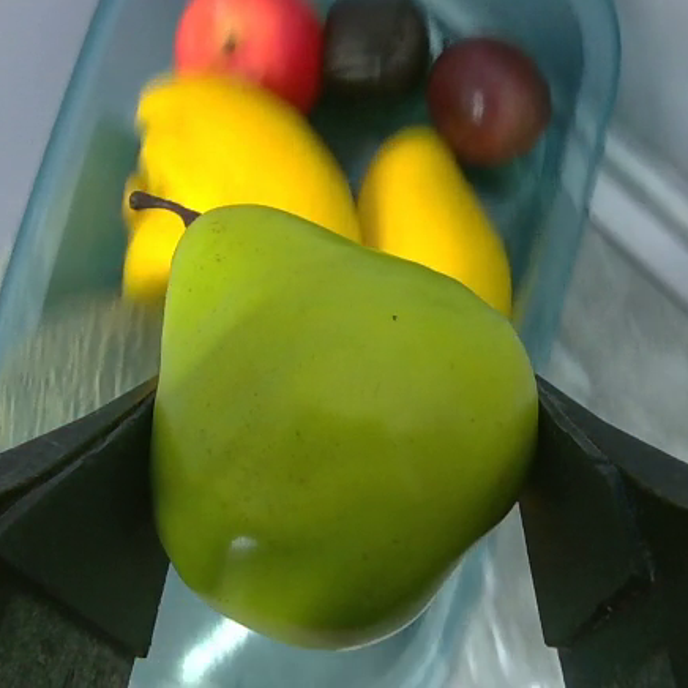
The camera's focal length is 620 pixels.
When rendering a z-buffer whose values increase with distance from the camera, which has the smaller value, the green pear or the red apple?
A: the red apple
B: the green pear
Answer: B
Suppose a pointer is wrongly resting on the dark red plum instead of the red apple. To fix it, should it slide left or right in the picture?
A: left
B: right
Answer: A
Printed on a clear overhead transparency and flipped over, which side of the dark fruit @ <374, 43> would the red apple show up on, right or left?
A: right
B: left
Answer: A
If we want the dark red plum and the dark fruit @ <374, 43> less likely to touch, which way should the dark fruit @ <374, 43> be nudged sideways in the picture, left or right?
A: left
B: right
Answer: A
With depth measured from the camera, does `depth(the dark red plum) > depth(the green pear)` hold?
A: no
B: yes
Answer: B
